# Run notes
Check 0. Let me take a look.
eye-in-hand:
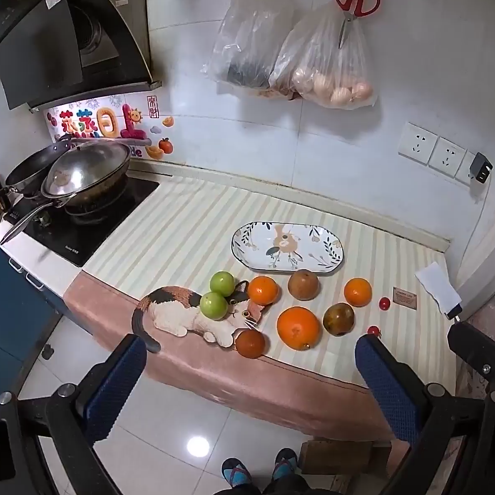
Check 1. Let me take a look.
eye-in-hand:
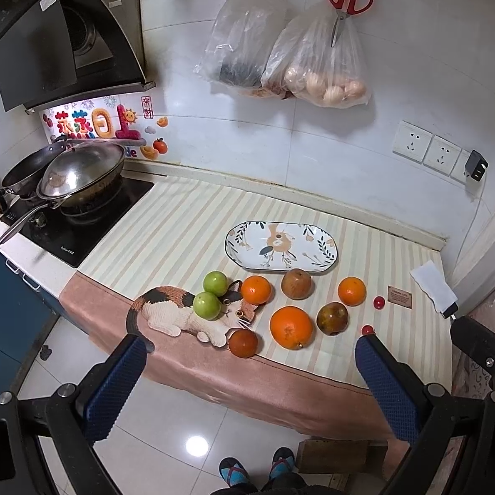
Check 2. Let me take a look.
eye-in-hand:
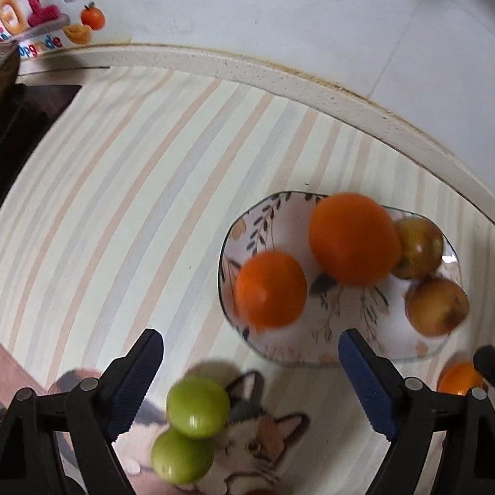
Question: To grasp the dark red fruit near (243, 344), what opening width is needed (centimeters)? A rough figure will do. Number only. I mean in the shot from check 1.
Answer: 6

